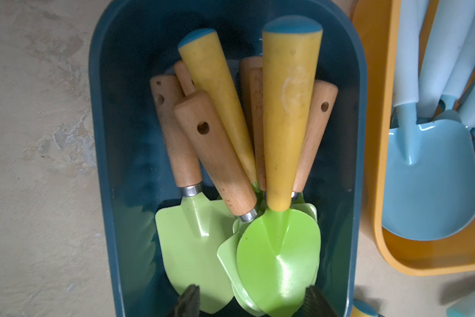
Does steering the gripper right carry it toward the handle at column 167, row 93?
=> no
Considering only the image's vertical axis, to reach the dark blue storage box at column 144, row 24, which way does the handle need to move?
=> up
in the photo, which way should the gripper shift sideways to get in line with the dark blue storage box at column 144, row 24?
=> left
